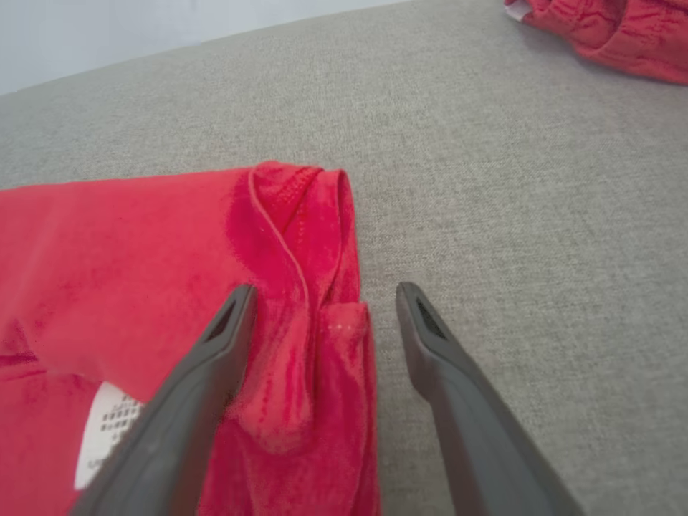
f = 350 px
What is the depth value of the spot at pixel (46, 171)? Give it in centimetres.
18.7
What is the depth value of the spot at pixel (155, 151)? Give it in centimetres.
18.3
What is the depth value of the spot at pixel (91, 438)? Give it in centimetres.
9.3
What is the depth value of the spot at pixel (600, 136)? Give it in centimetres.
15.1
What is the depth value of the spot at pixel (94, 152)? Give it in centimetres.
19.2
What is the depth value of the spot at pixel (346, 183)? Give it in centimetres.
13.3
